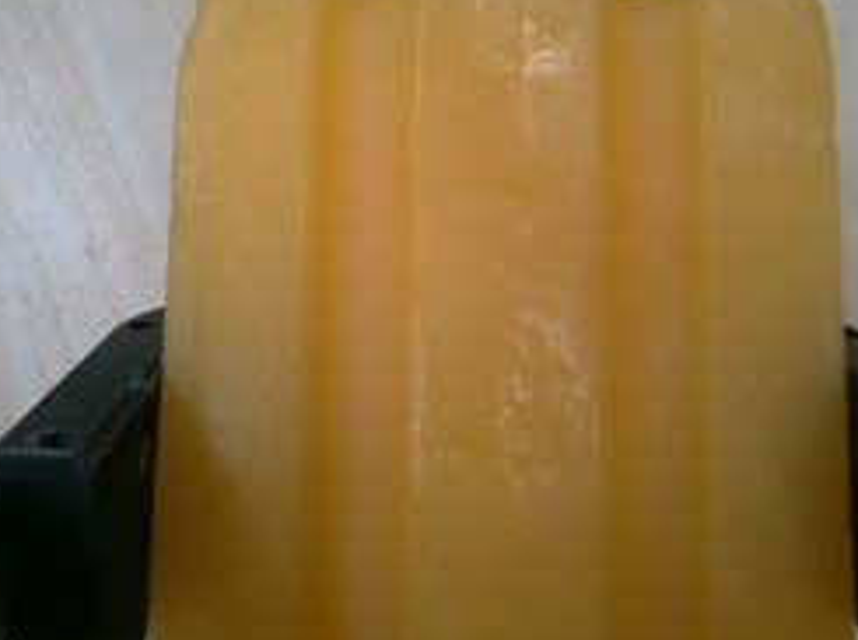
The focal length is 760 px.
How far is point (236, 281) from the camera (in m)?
0.076
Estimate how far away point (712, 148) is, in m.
0.077
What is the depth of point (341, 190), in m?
0.078
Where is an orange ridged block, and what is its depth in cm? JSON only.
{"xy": [506, 344], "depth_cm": 7.4}
